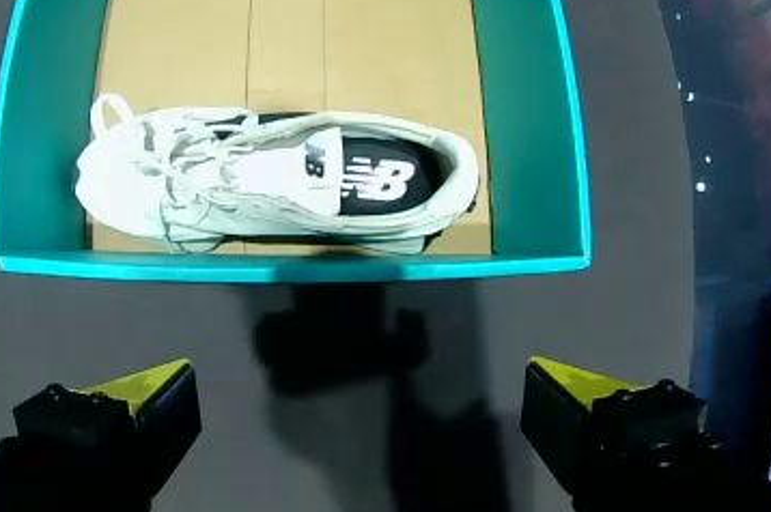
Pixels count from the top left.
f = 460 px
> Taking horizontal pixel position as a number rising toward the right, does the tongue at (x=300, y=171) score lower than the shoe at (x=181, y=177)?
no
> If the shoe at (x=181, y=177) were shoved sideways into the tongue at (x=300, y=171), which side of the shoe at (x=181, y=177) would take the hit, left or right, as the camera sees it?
right
